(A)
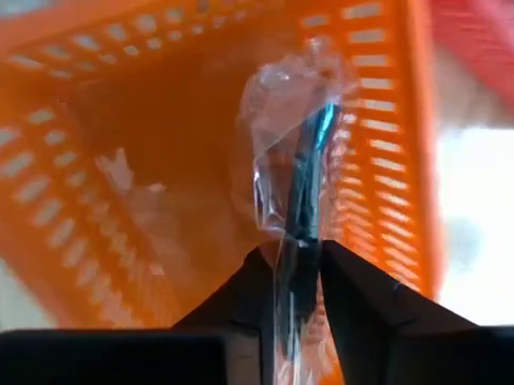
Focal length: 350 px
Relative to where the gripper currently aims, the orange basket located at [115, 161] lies 6.8 cm left and 2.2 cm up.
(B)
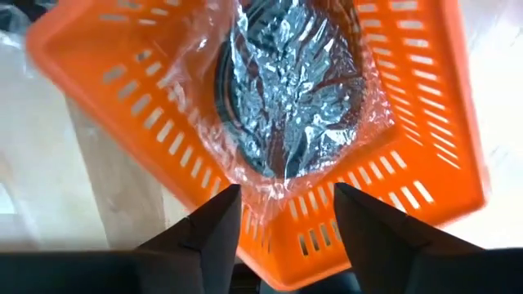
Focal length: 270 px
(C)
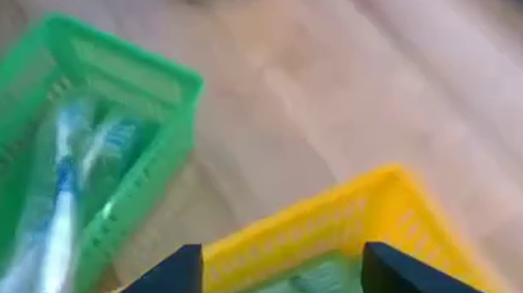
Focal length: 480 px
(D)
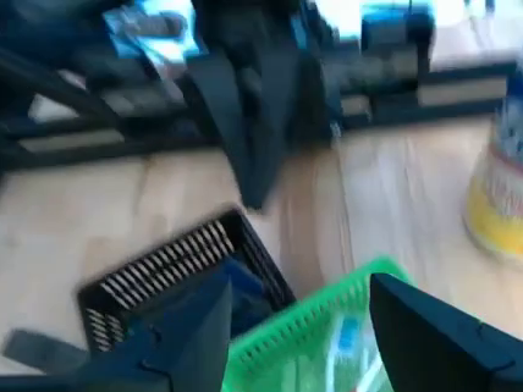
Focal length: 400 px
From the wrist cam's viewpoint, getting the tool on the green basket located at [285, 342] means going down.
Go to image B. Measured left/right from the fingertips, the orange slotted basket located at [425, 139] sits 6.8 cm right.
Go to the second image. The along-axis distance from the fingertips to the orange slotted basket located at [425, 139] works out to 2.8 cm.
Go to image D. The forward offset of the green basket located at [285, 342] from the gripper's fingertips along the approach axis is 13.6 cm.
